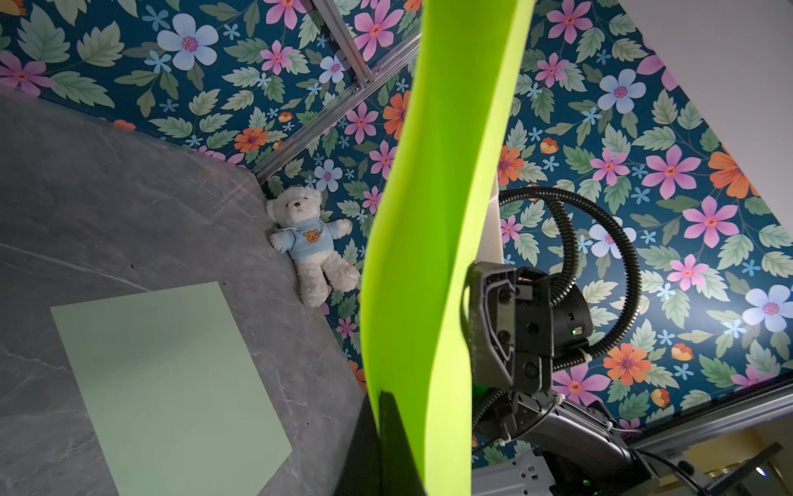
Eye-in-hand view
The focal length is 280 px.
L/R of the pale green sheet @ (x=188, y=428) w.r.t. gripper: left
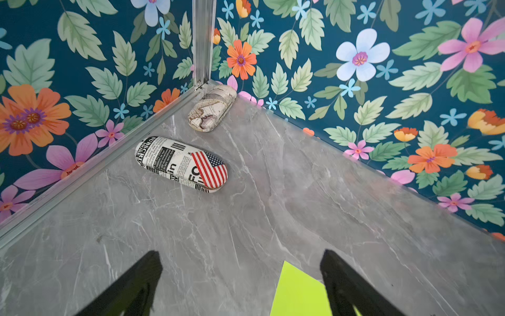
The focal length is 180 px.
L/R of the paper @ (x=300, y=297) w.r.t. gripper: right
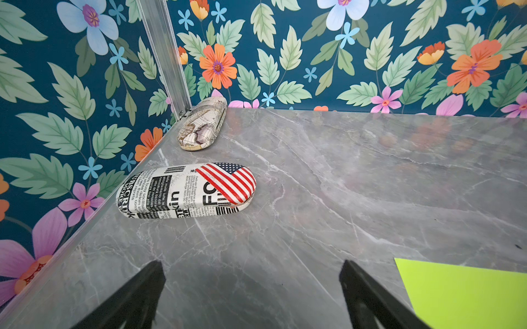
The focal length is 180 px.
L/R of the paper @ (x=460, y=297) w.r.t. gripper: right
